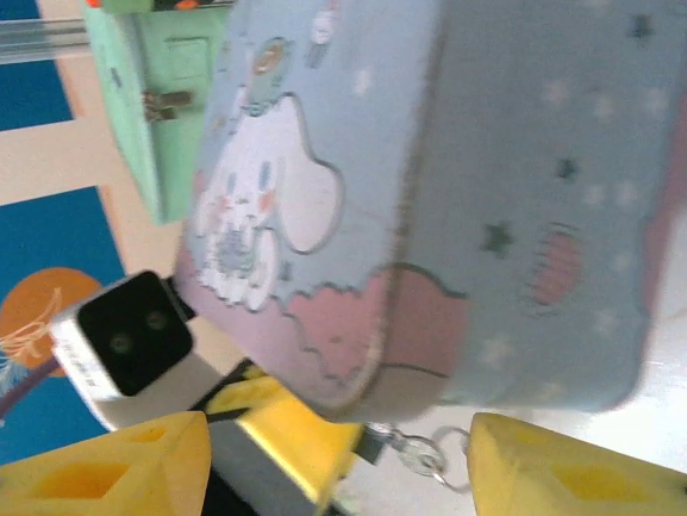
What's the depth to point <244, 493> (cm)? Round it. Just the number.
15

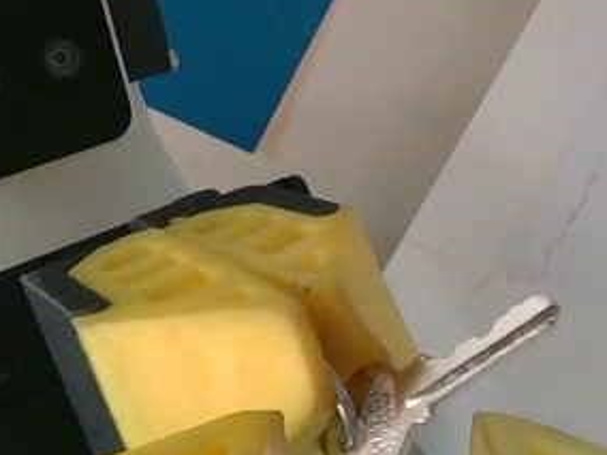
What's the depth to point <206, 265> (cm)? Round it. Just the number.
14

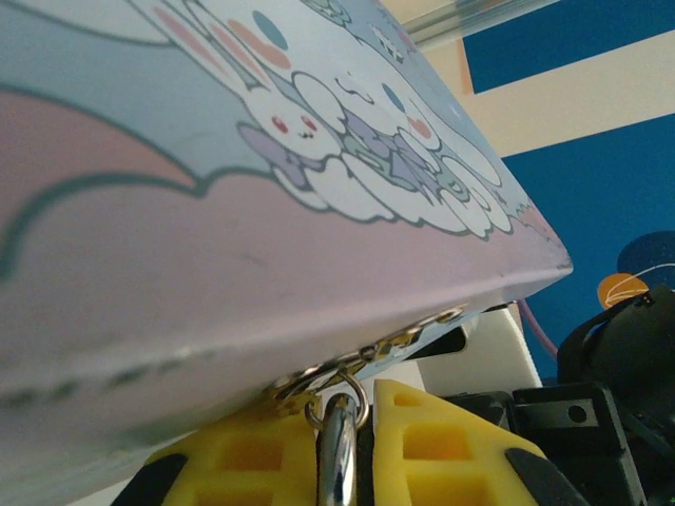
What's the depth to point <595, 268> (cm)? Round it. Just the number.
57

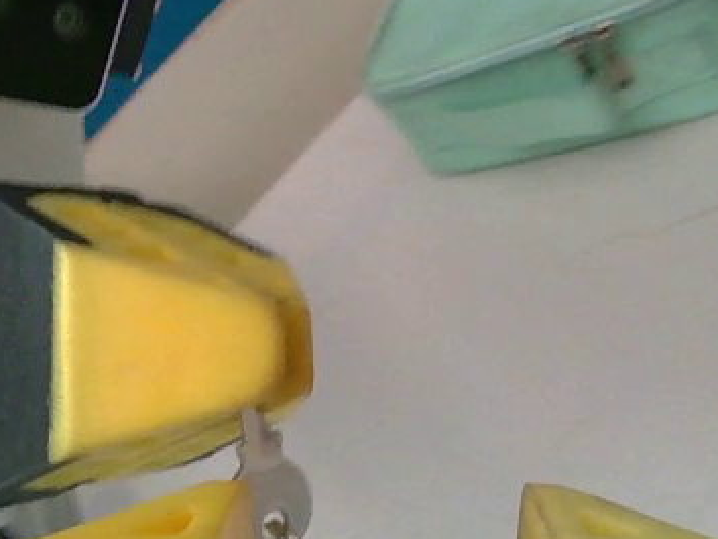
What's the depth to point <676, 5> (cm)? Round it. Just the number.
38

